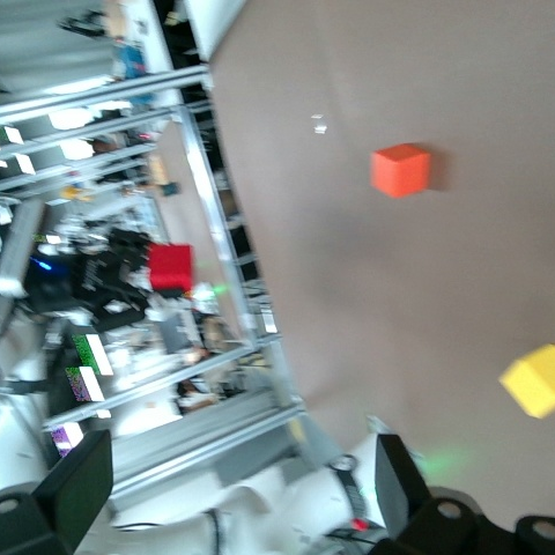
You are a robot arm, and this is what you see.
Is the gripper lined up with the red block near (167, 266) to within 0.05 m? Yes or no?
No

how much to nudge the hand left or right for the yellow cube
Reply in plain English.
The left/right gap between the gripper fingers and the yellow cube measures 0.284 m right.

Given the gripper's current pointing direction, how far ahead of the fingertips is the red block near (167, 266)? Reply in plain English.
Looking down the gripper's axis, the fingertips are behind the red block near (167, 266) by 0.293 m.

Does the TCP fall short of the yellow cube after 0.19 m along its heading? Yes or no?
Yes

